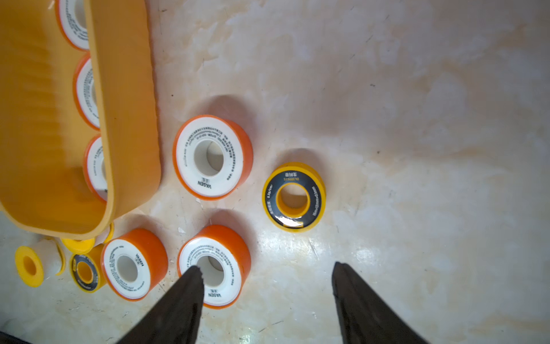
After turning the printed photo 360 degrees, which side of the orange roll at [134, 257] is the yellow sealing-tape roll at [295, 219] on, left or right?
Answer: right
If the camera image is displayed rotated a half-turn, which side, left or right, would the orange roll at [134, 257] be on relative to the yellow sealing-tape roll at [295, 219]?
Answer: right
